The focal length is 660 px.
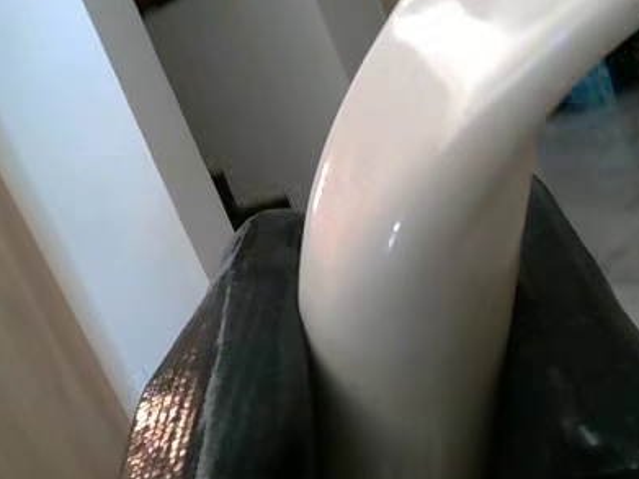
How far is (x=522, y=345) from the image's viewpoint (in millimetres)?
63

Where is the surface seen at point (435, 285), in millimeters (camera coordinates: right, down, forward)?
(10, 4, 58)

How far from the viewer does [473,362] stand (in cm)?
6.2

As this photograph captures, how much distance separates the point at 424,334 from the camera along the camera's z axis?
5.9 cm

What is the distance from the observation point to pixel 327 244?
63mm

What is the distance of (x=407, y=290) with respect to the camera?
58 millimetres

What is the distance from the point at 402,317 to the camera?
0.059 m

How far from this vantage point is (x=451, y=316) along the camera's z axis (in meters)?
0.059

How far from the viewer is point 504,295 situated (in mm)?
62

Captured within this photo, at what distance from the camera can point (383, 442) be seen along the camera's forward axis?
0.065 m
